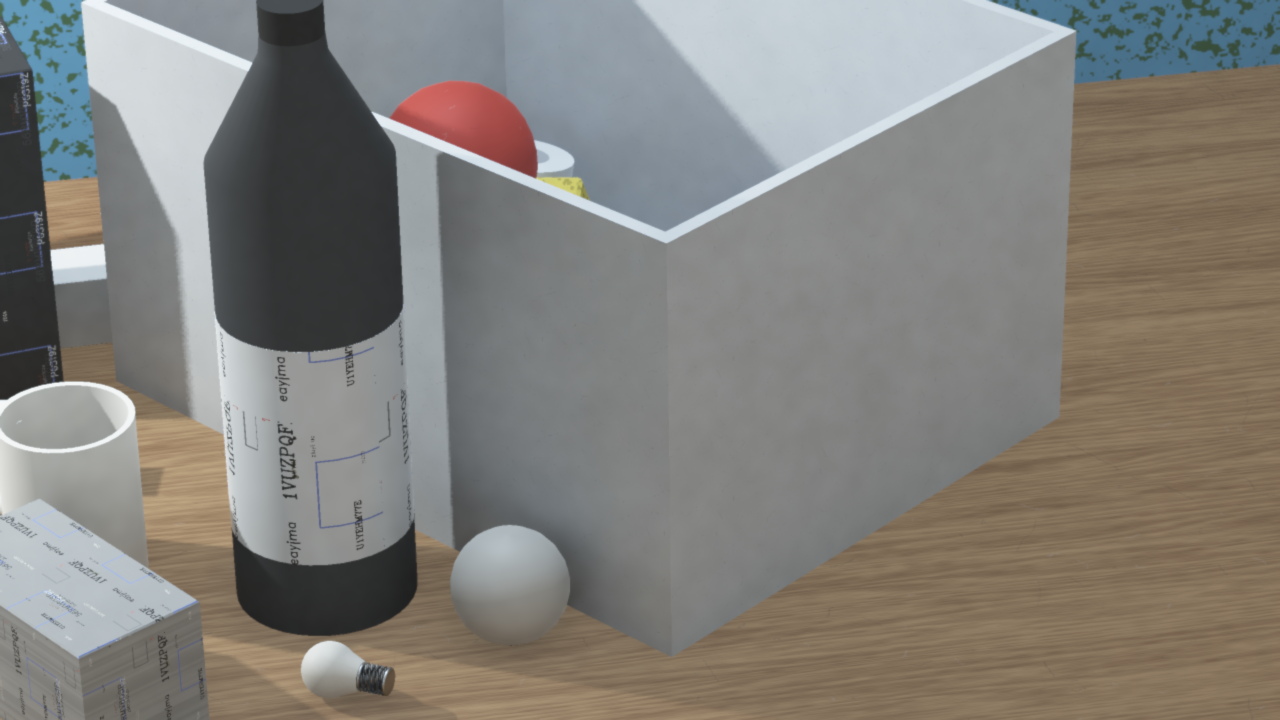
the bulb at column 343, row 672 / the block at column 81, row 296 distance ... 0.4 m
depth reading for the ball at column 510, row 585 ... 1.8 m
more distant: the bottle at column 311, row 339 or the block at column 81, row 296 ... the block
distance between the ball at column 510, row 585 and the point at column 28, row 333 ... 0.4 m
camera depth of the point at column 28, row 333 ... 2.0 m
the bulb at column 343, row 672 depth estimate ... 1.8 m
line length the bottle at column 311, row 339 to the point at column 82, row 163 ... 0.8 m
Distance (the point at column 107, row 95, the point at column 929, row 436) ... 0.5 m
